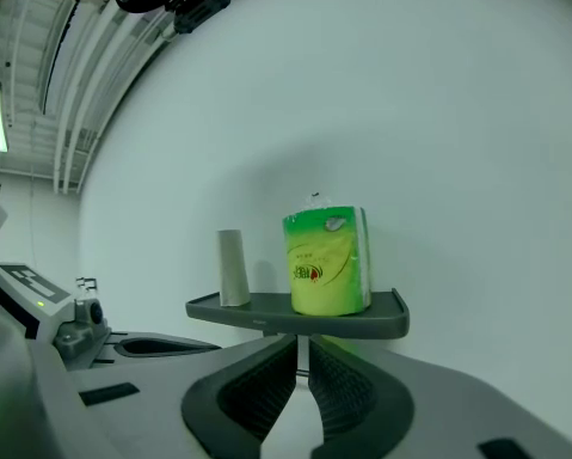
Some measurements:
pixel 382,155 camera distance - 209 millimeters
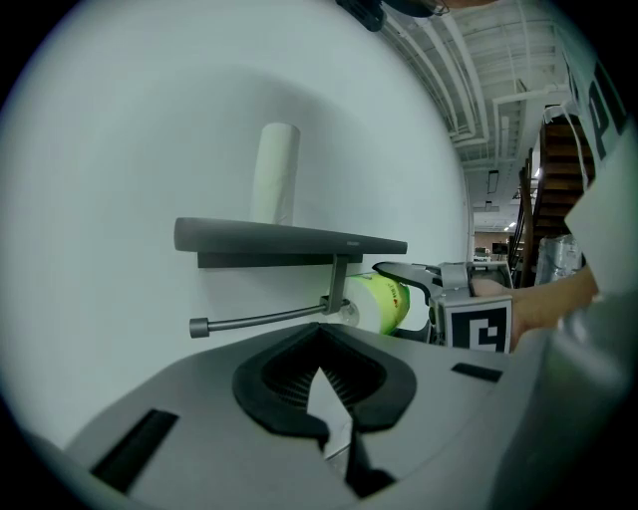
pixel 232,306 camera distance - 171 millimeters
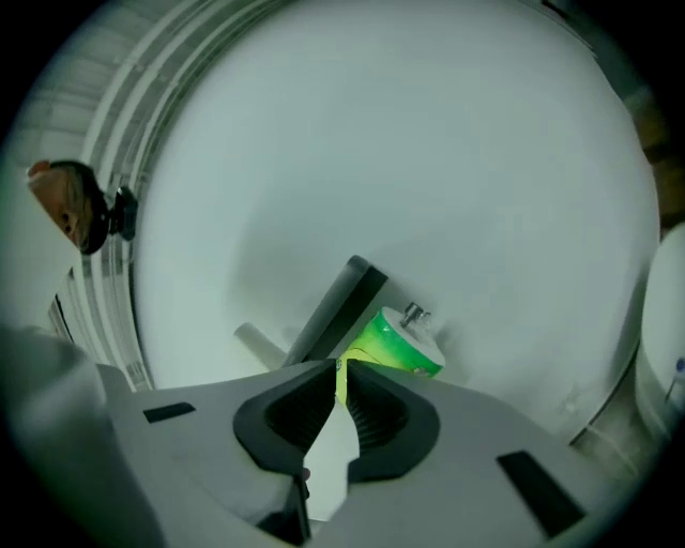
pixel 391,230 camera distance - 220 millimeters
